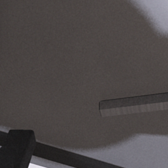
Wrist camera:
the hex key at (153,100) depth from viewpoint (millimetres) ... 126
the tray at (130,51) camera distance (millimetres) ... 122
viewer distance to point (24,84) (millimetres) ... 139
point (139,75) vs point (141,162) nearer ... point (139,75)
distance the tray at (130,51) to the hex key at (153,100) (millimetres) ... 22
